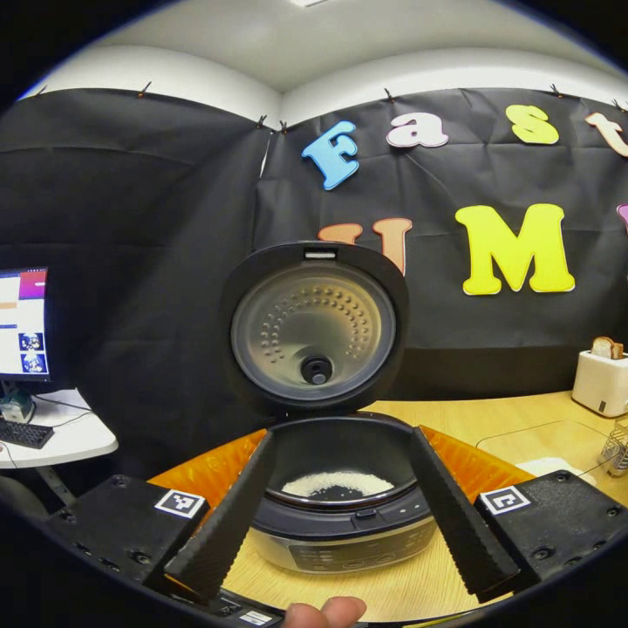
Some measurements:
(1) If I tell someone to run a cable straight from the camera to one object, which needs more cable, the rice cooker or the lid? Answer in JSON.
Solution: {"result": "the lid"}
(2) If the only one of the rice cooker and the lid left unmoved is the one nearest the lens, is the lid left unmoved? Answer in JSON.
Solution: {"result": "no"}
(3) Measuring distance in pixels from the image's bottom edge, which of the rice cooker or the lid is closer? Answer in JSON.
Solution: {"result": "the rice cooker"}
